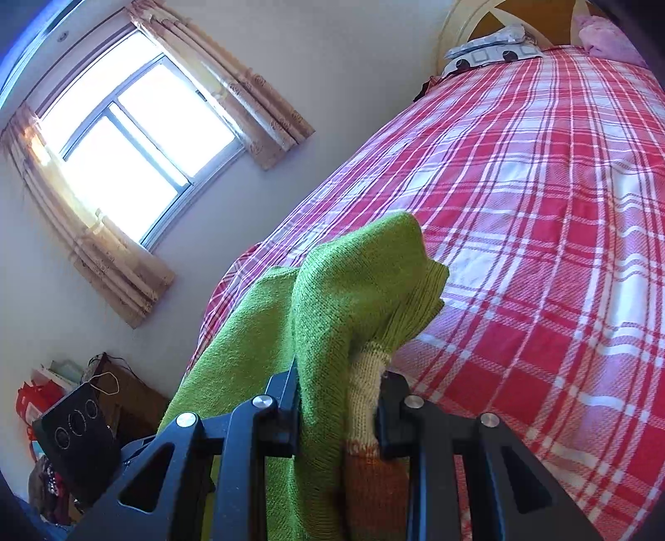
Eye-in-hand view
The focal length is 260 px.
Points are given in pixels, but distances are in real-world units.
How far is the spot at pixel (180, 312) to the spot at pixel (400, 473)? Round it. Answer in a sentence.
A string stretched from the spot at pixel (180, 312) to the spot at pixel (400, 473) would measure 148 cm.
Of the spot at pixel (296, 442) and the spot at pixel (154, 378), which sits deeper in the scene? Answer in a sentence.
Comparing the spot at pixel (154, 378) and the spot at pixel (296, 442), the more distant object is the spot at pixel (154, 378).
The spot at pixel (143, 299) closer than 50 cm to the lens?
Nope.
Let me know the depth of the spot at pixel (182, 153). Round it. Answer in a sentence.
From where the picture was taken, the spot at pixel (182, 153) is about 113 cm away.
Estimate how far the spot at pixel (143, 299) lies from the spot at pixel (135, 207) in the physical scene. Round it. Answer in a sentence.
A straight line from the spot at pixel (135, 207) to the spot at pixel (143, 299) would be 54 cm long.
